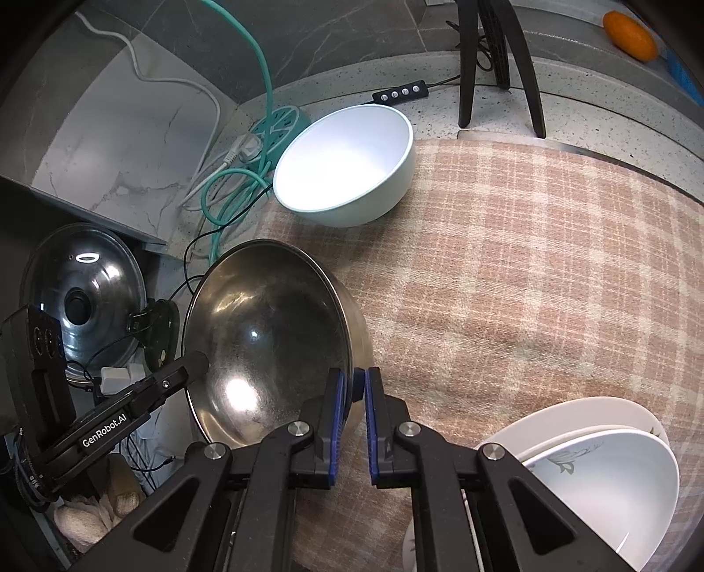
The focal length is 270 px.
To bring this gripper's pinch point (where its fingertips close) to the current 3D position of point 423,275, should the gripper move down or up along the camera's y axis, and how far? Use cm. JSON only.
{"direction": "up", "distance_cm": 5.8}

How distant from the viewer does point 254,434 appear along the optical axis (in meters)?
0.165

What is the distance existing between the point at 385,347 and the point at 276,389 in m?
0.079

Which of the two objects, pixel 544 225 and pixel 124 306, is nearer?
pixel 544 225

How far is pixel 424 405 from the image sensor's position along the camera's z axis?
0.169 metres

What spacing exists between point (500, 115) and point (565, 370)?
260 mm

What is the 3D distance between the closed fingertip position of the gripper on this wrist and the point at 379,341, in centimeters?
6.3

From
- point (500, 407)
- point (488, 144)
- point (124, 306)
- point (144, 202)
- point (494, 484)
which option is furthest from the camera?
point (124, 306)

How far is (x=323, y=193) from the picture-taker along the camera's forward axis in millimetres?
191

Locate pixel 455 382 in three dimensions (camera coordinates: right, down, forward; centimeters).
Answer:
(6.4, 4.9, 16.0)

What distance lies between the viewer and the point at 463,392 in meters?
0.157

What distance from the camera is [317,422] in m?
0.084

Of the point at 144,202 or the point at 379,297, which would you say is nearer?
the point at 379,297

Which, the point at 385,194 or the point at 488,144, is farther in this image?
the point at 488,144

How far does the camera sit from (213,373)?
0.180 meters

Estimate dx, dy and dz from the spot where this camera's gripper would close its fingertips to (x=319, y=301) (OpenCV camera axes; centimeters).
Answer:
(-2.2, -3.9, 3.2)

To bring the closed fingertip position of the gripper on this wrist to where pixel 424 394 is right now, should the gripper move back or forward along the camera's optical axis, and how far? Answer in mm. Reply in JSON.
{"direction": "forward", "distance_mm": 40}

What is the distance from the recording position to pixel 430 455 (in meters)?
0.065

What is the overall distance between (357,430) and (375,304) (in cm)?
9.4

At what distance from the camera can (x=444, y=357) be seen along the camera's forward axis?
16.6 cm

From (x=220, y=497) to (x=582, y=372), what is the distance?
0.192 meters

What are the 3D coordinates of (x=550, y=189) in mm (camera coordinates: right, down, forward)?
(149, -88, 152)

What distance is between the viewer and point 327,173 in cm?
19.7

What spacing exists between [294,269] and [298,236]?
91 mm

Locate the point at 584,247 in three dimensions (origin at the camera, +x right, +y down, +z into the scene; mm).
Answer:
(160, -40, 135)

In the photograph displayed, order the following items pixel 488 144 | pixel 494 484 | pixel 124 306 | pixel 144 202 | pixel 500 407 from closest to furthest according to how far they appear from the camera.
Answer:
pixel 494 484
pixel 500 407
pixel 488 144
pixel 144 202
pixel 124 306

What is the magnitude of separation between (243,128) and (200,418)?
1.598 feet
